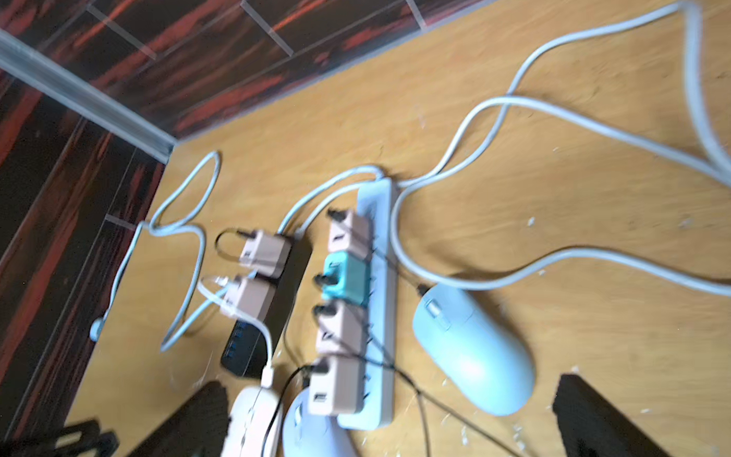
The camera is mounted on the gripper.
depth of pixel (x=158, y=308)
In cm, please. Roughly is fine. 60 centimetres
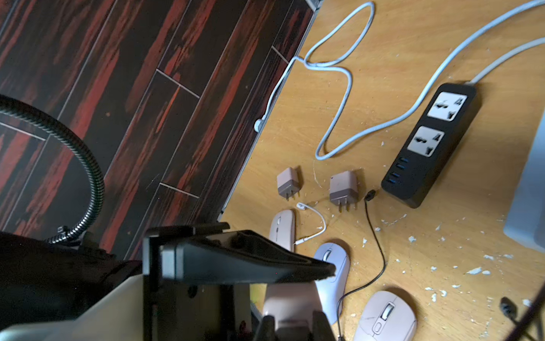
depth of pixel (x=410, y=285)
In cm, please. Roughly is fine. 31 centimetres
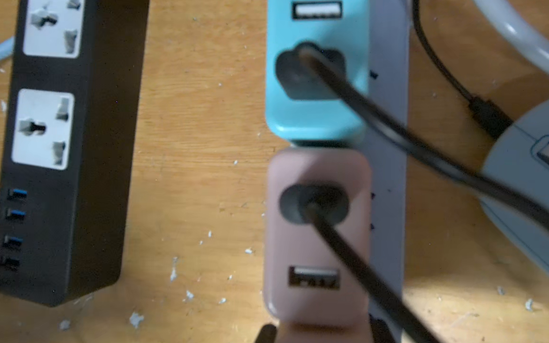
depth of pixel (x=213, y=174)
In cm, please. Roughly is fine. 17 centimetres
